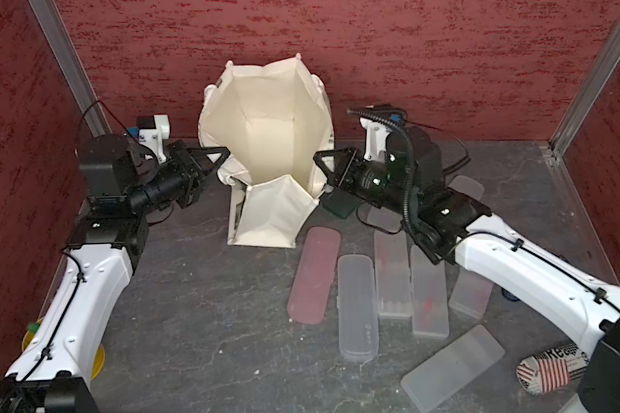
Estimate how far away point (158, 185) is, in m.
0.670
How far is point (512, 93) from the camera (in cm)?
115.1
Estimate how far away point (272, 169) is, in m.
1.005
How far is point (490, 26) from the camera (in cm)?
101.8
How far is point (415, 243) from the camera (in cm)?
59.2
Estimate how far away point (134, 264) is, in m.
0.600
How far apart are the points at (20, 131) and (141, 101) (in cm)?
31.5
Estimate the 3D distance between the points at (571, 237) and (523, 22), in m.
0.484
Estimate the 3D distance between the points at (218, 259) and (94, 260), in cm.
48.1
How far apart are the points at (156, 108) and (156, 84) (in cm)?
8.6
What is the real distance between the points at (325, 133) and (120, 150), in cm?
32.9
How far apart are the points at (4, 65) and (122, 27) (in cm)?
24.6
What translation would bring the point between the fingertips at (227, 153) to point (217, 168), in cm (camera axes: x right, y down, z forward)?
-1.0, 2.6, -3.2
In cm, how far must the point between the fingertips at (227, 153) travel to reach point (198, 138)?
5.2
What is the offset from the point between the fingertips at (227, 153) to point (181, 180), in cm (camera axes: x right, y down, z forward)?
-5.4, 4.4, -7.3
